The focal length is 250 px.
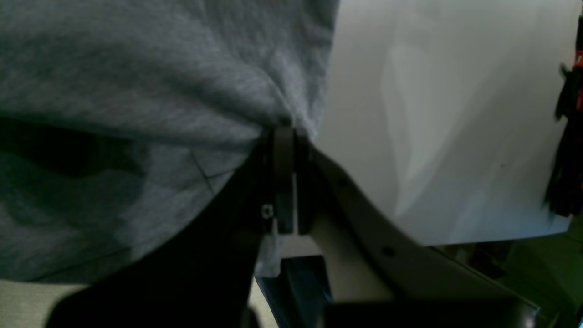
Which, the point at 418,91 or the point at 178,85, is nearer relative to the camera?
the point at 178,85

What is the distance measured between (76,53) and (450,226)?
0.413 metres

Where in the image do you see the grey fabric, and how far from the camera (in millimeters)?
(136, 91), 116 millimeters

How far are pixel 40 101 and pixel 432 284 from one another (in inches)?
6.15

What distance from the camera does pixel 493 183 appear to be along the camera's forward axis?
1.202 feet

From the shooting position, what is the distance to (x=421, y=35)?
9.06 inches

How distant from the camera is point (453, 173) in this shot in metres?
0.316

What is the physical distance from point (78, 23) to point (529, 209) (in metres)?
0.644

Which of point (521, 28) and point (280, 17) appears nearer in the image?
point (280, 17)

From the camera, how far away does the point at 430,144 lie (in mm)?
280

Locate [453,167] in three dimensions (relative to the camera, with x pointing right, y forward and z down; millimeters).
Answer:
(203, 313, 4)

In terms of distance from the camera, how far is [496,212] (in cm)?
39.3

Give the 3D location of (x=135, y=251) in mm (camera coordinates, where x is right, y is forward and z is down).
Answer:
(-89, 141, 49)

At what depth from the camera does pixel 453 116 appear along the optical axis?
0.286 meters

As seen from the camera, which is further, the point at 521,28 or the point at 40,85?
the point at 521,28

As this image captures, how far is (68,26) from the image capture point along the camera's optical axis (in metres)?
0.103

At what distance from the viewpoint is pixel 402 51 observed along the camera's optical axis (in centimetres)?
22.5

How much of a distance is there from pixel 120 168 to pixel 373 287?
135 mm
